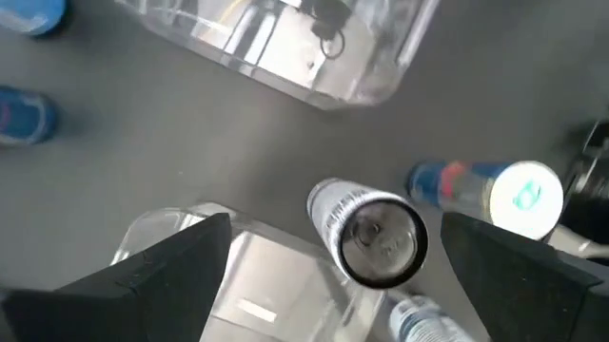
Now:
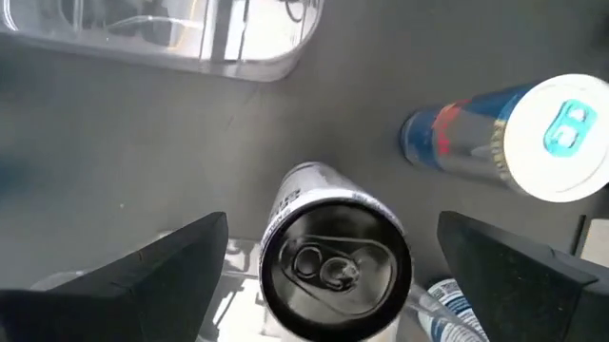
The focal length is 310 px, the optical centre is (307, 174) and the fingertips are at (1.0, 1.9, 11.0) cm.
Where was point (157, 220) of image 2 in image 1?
[197, 193]
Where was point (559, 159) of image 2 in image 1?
[522, 211]
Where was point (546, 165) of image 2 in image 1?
[513, 214]
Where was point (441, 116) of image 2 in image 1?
[447, 170]
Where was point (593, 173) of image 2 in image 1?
[539, 225]
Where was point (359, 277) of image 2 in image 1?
[395, 249]
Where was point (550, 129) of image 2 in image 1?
[518, 193]
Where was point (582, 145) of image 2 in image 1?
[535, 206]
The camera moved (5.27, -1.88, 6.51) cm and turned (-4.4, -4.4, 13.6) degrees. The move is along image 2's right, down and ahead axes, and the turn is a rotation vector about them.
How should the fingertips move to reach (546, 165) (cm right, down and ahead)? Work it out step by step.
Match in image 1: (513, 214)
Lens distortion: small
Without the rotation = (513, 214) rotated by (4.4, 4.4, -13.6) degrees = (550, 137)
Parallax in y = 137 - 165 = -28 px
Pixels from centre = 137 - 174 = -37 px
Depth = (focal length * move down - pixels from centre * move ahead) / parallax = (310 * (-1.88) - (-37) * 6.51) / (-28) = (-582.8 - (-240.87)) / (-28) = -341.93 / (-28) = 12.2 cm
Right of the camera ~ 9.6 cm
Down from the camera ~ -0.3 cm
From the fingertips = (right, down, depth) - fingertips = (9.6, -0.3, 12.2) - (1.0, 1.9, 11.0) = (8.6, -2.2, 1.2) cm
Between the fingers? no
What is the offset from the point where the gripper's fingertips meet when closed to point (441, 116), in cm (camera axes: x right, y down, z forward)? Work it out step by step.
Match in image 1: (447, 170)
Lens distortion: small
Without the rotation = (447, 170) rotated by (4.4, 4.4, -13.6) degrees = (470, 108)
Parallax in x = 470 - 441 = 29 px
Pixels from centre = 470 - 307 = 163 px
Depth = (focal length * move right - pixels from centre * move ahead) / parallax = (310 * 5.27 - 163 * 6.51) / 29 = (1633.7 - 1061.13) / 29 = 572.57 / 29 = 19.7 cm
Right of the camera = (x - centre x) * depth / focal length = (441 - 307) * 19.7 / 310 = 8.5 cm
Down from the camera = (y - centre y) * depth / focal length = (116 - 174) * 19.7 / 310 = -3.7 cm
From the fingertips = (right, down, depth) - fingertips = (8.5, -3.7, 19.7) - (1.0, 1.9, 11.0) = (7.5, -5.6, 8.7) cm
Between the fingers? no
